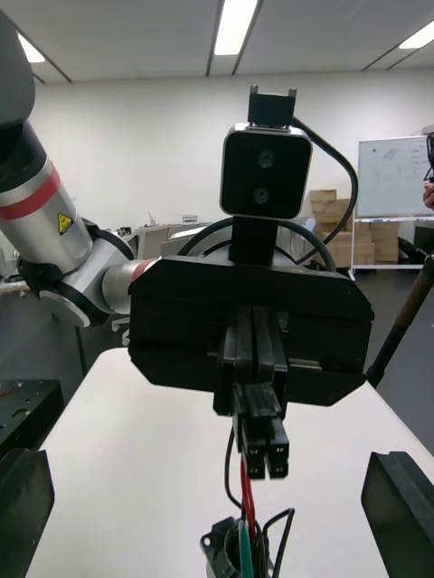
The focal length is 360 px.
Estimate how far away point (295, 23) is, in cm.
355.0
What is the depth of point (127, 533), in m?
0.499
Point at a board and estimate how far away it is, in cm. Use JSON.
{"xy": [389, 177], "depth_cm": 435.8}
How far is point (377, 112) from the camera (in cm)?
492.0
